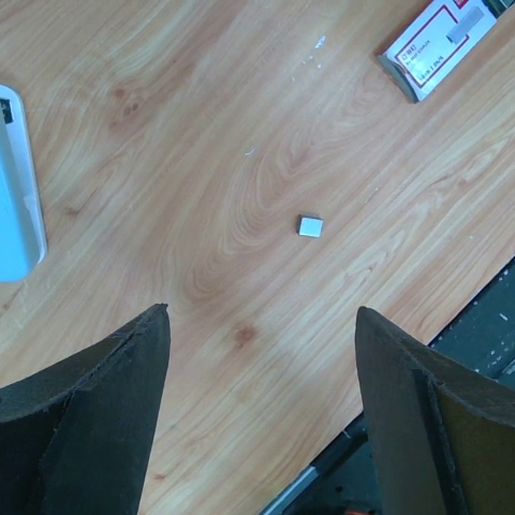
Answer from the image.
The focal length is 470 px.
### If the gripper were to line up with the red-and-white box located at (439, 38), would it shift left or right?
Right, as far as I can tell.

